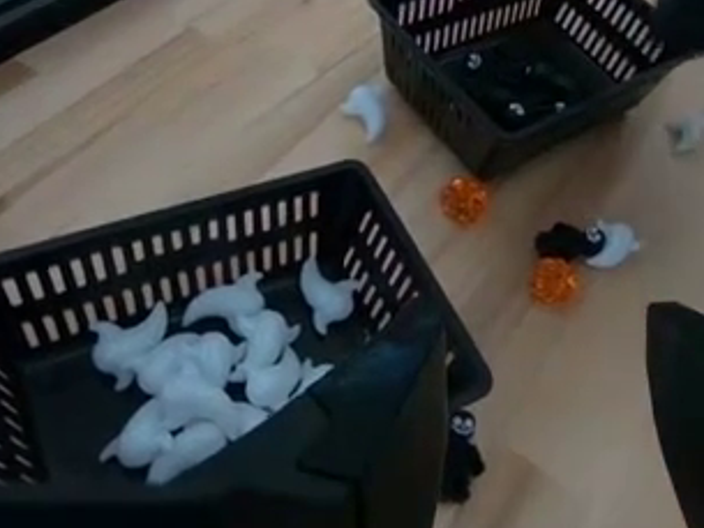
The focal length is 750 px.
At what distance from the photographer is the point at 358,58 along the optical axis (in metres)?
0.42

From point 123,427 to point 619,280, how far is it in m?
0.23

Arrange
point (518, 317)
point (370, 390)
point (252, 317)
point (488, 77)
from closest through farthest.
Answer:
1. point (370, 390)
2. point (252, 317)
3. point (518, 317)
4. point (488, 77)

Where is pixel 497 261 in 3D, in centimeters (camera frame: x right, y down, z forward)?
(7.1, -0.1, 35.8)

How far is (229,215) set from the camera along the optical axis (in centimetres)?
29.8

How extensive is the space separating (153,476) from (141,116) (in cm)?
17.9

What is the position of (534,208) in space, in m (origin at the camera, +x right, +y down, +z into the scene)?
(0.095, -0.029, 0.379)

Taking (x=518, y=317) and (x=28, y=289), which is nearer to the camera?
(x=28, y=289)

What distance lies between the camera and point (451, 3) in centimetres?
40.6

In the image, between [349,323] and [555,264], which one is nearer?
[349,323]

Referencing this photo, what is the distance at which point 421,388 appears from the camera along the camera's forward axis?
0.08m

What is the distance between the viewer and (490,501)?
295 mm

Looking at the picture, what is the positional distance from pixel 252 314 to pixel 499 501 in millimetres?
123

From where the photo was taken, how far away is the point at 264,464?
0.07 metres

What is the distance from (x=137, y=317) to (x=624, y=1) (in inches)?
12.34

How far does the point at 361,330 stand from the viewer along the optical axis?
12.81 inches

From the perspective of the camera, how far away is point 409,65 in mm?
376

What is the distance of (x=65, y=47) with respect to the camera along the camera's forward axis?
39.7cm

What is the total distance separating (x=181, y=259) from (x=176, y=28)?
170 mm

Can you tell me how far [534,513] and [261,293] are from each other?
0.468 feet

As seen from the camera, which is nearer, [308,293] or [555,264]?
[308,293]

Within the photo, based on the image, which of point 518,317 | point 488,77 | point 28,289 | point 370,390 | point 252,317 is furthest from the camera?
point 488,77

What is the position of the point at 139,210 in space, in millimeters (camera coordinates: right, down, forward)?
(-91, -24, 350)
